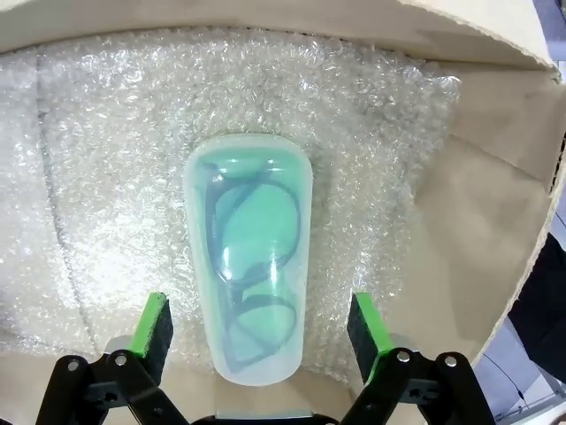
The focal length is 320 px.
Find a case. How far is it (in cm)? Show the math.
Pixel: (249, 257)
Endpoints: (193, 256), (307, 262)
Size in pixels = √((307 − 193)² + (262 − 256)²) = 114 px
Actual size ≈ 6.2 cm
Distance from the camera = focal length × actual size / size in pixels = 320 × 6.2 / 114 = 17.4 cm
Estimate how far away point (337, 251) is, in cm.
19.5
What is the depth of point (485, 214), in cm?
11.4
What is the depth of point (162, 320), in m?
0.12
